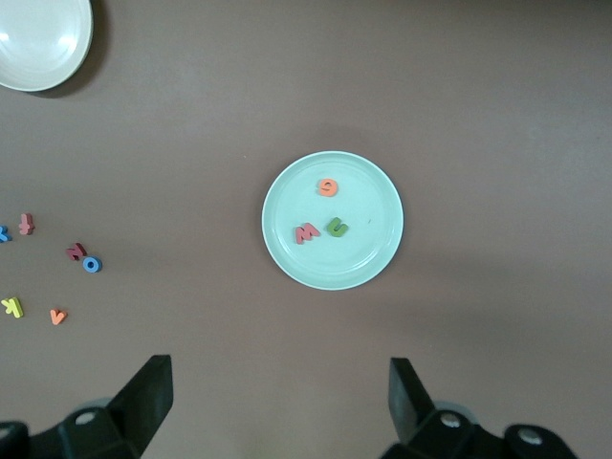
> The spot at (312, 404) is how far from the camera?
Depth: 610 millimeters.
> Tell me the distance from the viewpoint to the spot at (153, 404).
That's 132 millimeters.
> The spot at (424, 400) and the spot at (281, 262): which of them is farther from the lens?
The spot at (281, 262), by depth.
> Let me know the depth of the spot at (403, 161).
It's roughly 524 millimeters from the lens.
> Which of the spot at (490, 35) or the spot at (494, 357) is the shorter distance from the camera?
Pretty sure it's the spot at (490, 35).
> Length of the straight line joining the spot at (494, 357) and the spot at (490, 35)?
Looks like 465 millimeters.
